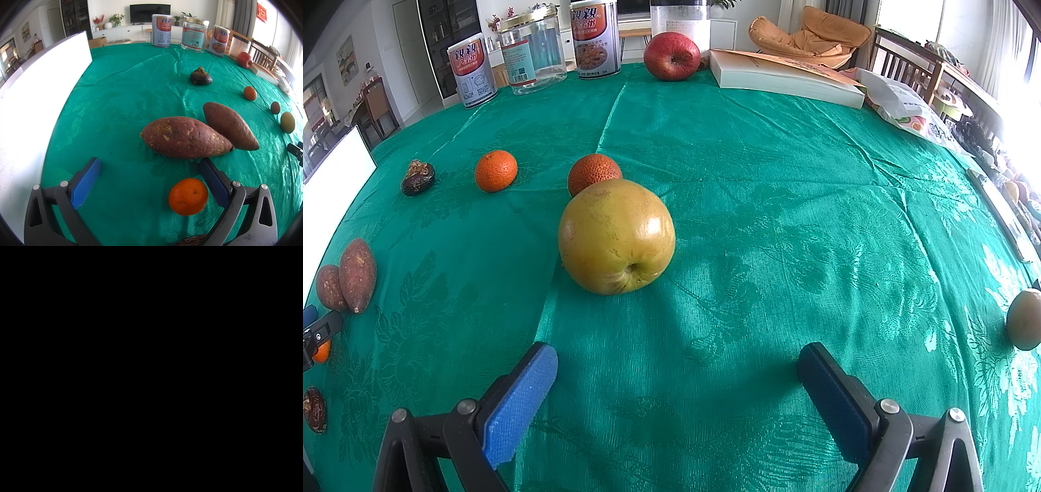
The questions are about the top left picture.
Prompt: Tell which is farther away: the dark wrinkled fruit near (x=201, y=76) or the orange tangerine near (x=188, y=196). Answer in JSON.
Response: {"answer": "dark wrinkled fruit"}

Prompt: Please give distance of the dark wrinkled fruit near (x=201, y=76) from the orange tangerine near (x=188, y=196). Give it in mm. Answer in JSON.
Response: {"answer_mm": 182}

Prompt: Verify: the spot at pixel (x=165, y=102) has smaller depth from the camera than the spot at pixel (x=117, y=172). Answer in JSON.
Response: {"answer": false}

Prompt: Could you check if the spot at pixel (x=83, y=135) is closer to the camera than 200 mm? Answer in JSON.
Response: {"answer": true}

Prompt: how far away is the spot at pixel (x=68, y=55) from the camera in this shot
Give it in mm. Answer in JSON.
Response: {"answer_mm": 147}

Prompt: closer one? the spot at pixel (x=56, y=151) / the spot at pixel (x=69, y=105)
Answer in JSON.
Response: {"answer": "spot at pixel (x=56, y=151)"}

